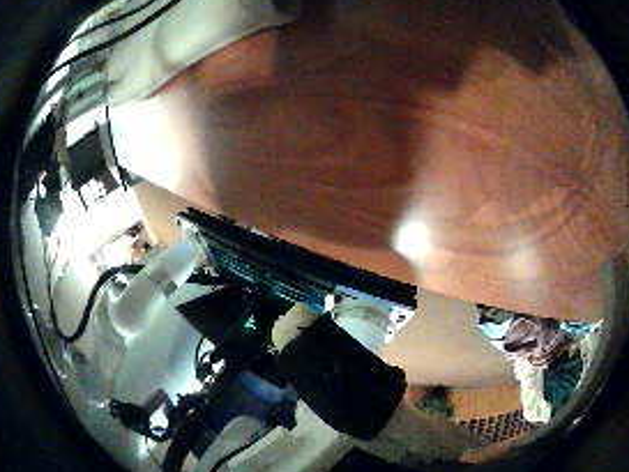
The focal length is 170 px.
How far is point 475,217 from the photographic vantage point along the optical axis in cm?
7.6

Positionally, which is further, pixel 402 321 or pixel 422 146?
pixel 402 321

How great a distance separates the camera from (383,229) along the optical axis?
111mm

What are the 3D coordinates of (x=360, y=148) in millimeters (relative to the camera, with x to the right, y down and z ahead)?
(25, -48, 86)

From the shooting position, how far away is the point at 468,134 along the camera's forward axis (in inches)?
2.17

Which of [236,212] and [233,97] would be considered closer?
[233,97]

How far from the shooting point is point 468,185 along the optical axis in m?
0.069

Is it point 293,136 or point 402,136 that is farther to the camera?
point 293,136

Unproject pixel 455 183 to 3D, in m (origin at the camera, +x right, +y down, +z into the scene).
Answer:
(0.075, -0.027, 0.073)

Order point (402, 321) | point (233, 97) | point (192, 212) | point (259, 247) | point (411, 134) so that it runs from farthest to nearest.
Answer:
point (192, 212) > point (259, 247) > point (402, 321) > point (233, 97) > point (411, 134)

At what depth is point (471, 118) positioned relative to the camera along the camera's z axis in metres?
0.050

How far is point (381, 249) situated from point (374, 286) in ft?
0.521

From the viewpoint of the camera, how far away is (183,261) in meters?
0.371

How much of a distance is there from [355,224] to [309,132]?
68mm

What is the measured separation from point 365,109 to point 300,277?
0.907 feet

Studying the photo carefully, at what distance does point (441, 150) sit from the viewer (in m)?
0.067

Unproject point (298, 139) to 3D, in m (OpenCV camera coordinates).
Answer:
(-0.011, -0.060, 0.099)

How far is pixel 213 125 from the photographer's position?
0.120m

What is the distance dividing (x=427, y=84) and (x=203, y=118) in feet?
0.562

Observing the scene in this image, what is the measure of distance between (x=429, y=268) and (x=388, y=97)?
0.115 meters

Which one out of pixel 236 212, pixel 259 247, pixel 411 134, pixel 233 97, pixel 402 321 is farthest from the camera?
pixel 259 247

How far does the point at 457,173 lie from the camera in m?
0.069

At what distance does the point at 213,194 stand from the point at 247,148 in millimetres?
89
